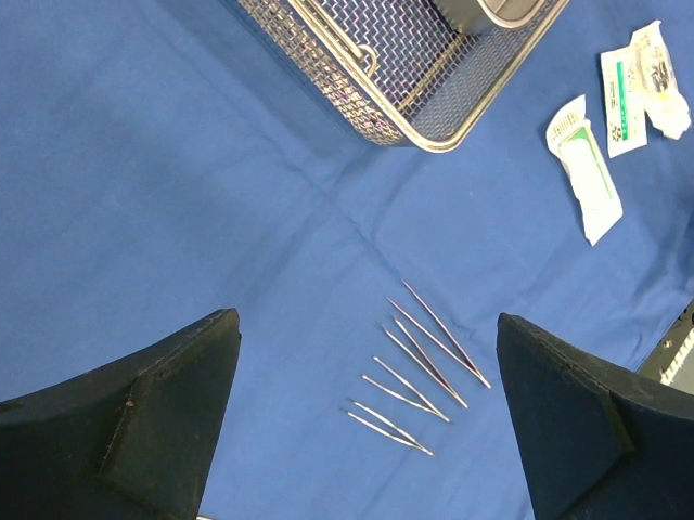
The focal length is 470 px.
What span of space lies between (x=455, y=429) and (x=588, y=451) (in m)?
0.331

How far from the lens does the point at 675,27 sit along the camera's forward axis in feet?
1.435

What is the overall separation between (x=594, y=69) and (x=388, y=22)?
0.210m

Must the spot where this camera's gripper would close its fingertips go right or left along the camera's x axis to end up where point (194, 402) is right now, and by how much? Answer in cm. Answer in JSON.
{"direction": "left", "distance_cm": 4.3}

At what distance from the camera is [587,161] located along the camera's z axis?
0.407 metres

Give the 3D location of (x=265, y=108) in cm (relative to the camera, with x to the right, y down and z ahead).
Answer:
(-5.0, -9.3, 29.0)

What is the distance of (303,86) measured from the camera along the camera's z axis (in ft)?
0.976

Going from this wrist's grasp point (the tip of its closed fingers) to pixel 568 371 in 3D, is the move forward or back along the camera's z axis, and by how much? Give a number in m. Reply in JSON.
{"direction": "back", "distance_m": 0.057}

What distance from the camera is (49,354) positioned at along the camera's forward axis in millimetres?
262

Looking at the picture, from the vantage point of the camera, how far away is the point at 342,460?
13.74 inches

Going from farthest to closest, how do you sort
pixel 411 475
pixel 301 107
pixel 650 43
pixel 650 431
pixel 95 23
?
1. pixel 650 43
2. pixel 411 475
3. pixel 301 107
4. pixel 95 23
5. pixel 650 431

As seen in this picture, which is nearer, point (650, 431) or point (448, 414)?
point (650, 431)

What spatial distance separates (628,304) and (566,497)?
1.467 feet

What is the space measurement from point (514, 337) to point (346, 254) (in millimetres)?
206

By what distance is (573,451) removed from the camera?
9.0cm

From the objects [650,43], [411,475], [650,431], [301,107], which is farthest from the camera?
[650,43]

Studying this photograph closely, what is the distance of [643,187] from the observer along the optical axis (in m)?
0.451

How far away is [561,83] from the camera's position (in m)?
0.386

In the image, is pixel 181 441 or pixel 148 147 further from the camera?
pixel 148 147

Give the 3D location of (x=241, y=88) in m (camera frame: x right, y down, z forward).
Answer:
(-0.062, -0.102, 0.283)

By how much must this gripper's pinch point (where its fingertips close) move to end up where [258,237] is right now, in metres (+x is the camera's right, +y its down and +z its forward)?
(-0.062, -0.033, 0.151)

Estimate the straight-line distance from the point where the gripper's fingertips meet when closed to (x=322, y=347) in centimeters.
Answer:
18.6

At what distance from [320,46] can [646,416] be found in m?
0.223

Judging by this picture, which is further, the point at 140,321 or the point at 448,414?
the point at 448,414

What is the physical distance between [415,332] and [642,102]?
1.019 feet

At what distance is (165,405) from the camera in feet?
0.324

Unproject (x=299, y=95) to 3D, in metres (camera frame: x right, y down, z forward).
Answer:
(-0.029, -0.103, 0.298)
